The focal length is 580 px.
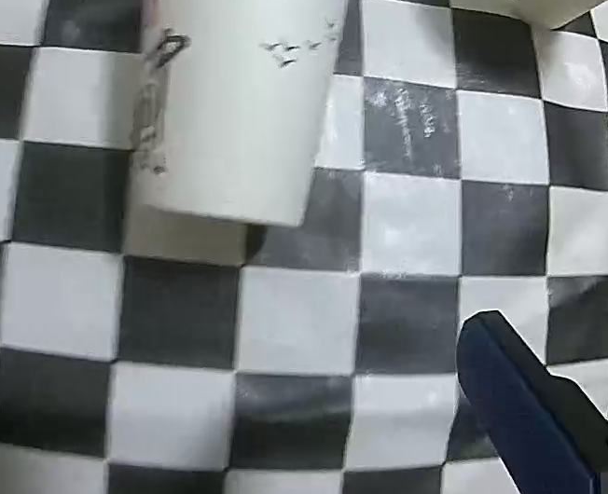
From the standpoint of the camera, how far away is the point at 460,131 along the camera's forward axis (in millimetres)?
236

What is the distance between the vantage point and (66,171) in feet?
0.659

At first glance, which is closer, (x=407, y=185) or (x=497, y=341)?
(x=497, y=341)

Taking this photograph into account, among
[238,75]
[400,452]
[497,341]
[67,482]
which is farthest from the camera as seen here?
[400,452]

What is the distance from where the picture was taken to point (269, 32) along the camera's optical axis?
0.156m

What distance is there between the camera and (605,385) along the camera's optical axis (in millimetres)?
243

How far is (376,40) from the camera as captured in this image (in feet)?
0.760

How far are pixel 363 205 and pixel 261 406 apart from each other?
3.37 inches

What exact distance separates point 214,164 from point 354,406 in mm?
112

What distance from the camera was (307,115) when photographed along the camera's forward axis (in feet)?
0.555

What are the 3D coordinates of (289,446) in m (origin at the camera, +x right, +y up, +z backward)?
(-0.004, -0.076, -0.211)

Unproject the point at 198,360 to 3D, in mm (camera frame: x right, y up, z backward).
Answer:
(-37, -42, -206)

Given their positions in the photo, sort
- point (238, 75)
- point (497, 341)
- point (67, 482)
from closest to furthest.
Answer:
point (497, 341) → point (238, 75) → point (67, 482)

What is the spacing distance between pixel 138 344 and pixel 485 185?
0.153 m

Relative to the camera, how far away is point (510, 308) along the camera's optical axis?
0.234 metres

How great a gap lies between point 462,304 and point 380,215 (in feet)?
0.165

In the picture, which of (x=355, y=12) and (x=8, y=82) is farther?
(x=355, y=12)

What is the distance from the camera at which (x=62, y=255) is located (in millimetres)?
198

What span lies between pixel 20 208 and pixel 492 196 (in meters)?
0.190

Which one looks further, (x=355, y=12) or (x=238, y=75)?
(x=355, y=12)

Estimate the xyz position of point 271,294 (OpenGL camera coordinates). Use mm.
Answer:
(-12, -17, -214)

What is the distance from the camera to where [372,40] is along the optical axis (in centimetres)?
23.1

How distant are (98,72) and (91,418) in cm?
13.3
